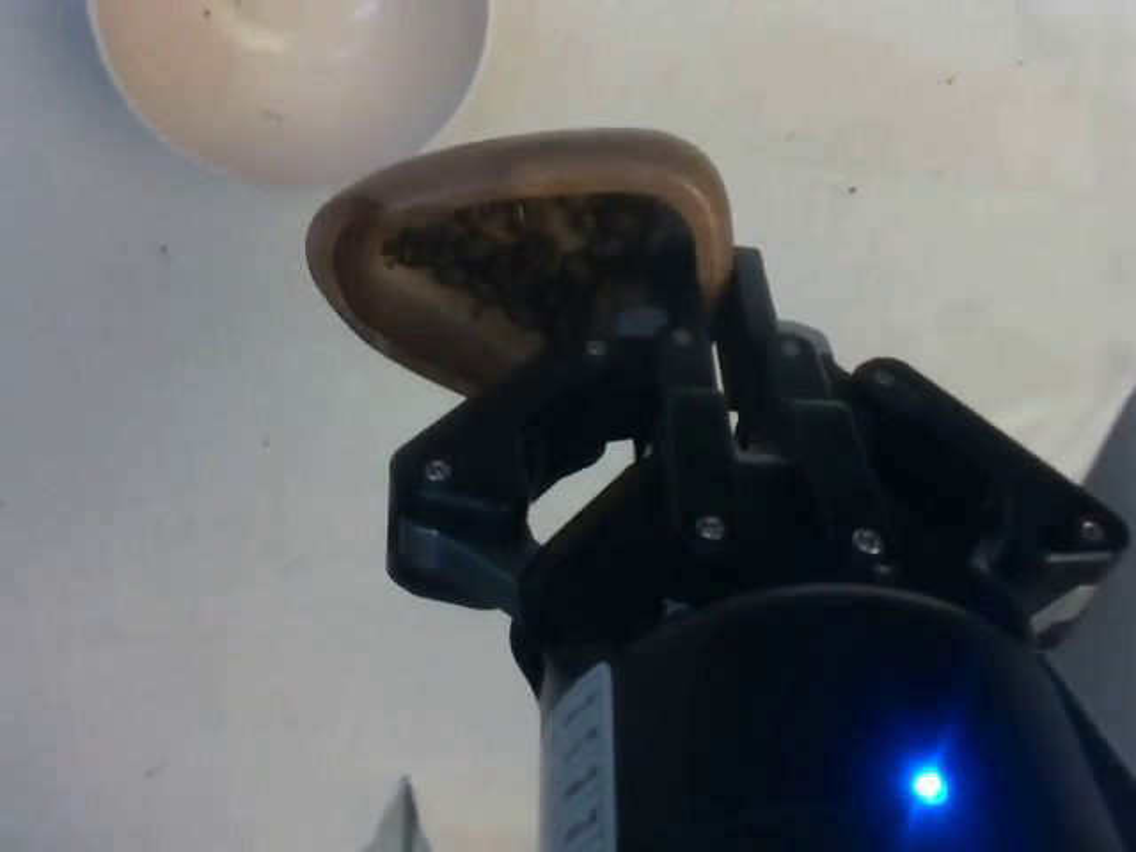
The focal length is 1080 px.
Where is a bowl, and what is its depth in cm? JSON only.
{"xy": [290, 80], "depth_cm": 38.7}
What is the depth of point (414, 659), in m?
0.635
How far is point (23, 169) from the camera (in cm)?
39.4
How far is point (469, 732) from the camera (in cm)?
69.7
